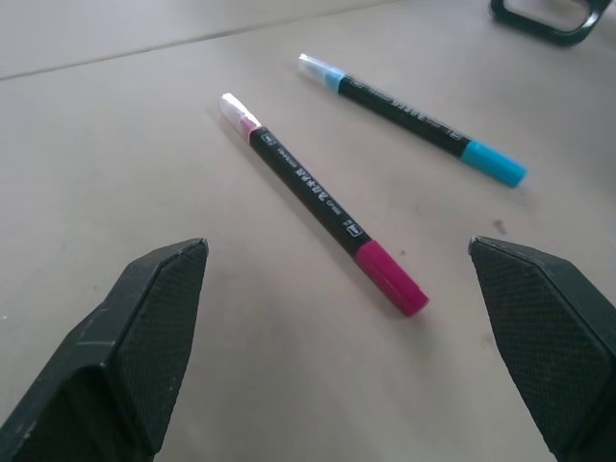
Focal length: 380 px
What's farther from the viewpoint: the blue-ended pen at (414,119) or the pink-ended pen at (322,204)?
The blue-ended pen

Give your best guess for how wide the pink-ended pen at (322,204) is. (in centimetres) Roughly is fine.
Approximately 1 centimetre

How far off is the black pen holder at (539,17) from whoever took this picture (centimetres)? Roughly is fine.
Approximately 31 centimetres

